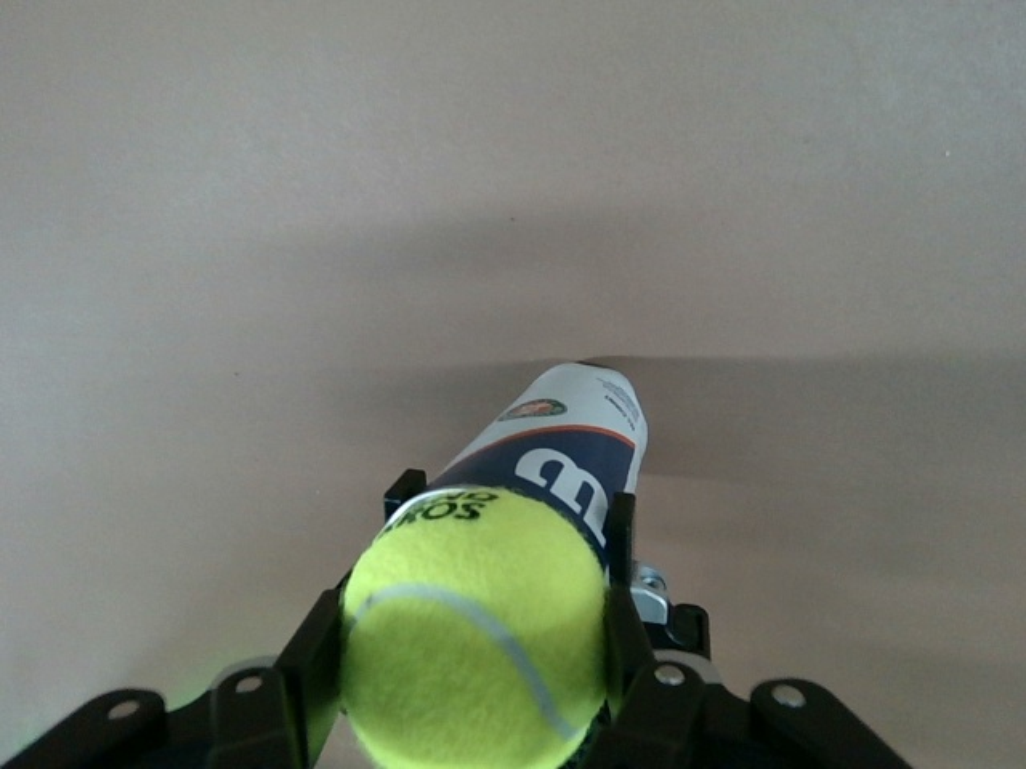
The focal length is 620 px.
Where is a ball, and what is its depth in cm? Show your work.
Pixel: (475, 596)
Endpoints: (343, 628), (601, 628)
Size in pixels = 601 - 343 = 258 px
Actual size ≈ 5.5 cm
Depth = focal length × actual size / size in pixels = 620 × 5.5 / 258 = 13.2 cm
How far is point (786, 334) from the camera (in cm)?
32.6
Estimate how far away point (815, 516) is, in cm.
35.6
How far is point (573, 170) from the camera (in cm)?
33.1
